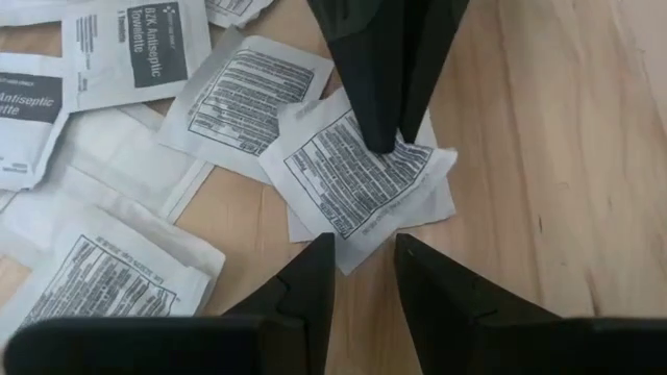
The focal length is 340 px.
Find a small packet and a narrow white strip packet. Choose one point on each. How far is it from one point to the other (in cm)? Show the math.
Small packet: at (136, 41), depth ≈ 13.1 cm
Narrow white strip packet: at (257, 74), depth ≈ 12.7 cm
Gap in the image plane ≈ 5.1 cm
Depth gap = 13.1 − 12.7 = 0.4 cm
Distance = √(gap in the image plane² + depth gap²) = √(5.1² + 0.4²) = 5.1 cm
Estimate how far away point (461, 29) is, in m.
0.132
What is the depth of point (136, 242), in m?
0.108
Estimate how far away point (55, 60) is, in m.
0.129
